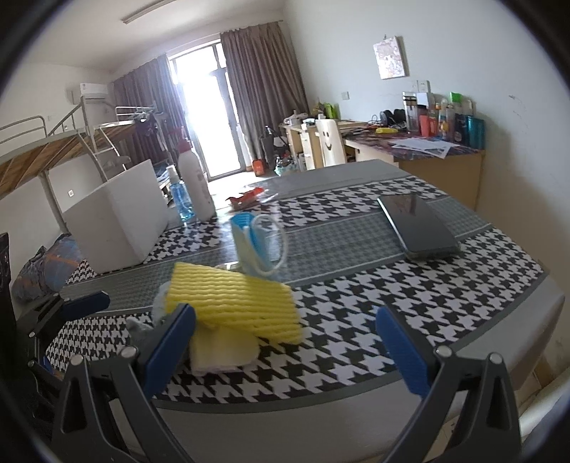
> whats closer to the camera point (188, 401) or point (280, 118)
point (188, 401)
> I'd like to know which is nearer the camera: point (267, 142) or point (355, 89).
point (355, 89)
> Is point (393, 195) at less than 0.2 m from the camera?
No.
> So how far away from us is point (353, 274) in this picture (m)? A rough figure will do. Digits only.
0.2
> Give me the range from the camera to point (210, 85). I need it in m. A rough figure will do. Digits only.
2.9
